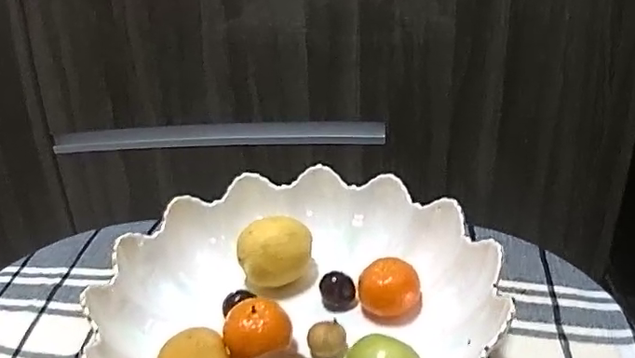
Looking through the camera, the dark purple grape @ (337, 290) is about 42.7 centimetres away.
